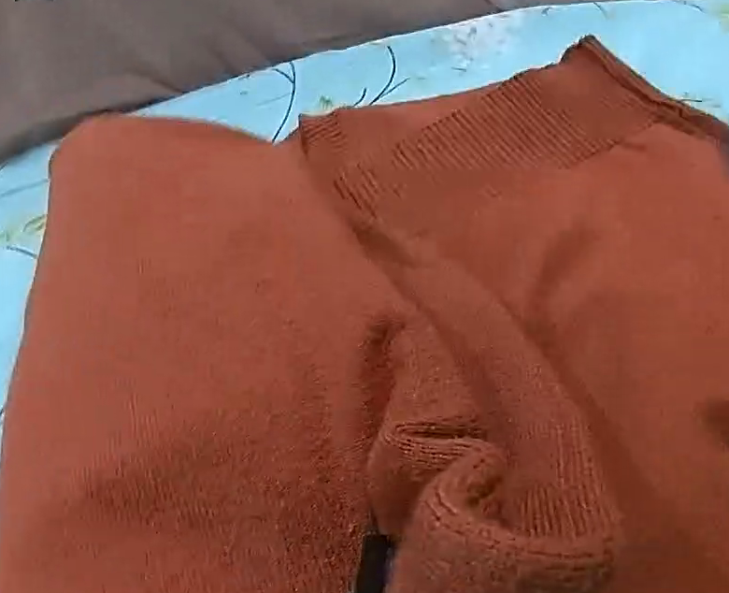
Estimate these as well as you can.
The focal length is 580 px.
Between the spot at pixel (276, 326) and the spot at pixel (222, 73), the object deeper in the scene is the spot at pixel (222, 73).
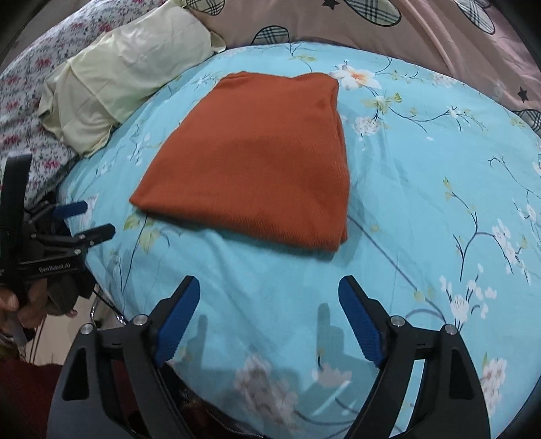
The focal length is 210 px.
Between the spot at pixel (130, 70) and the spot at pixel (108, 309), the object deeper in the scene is the spot at pixel (108, 309).
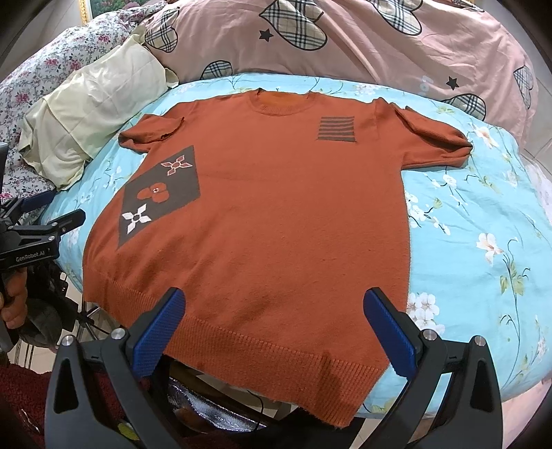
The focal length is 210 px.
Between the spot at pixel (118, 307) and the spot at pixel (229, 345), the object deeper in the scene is the spot at pixel (118, 307).
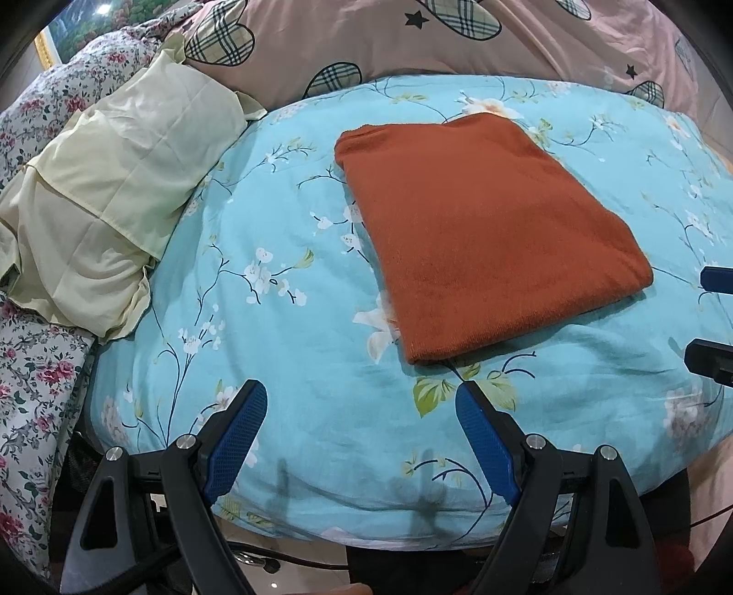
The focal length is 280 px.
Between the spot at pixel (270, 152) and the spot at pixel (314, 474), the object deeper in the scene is the spot at pixel (270, 152).
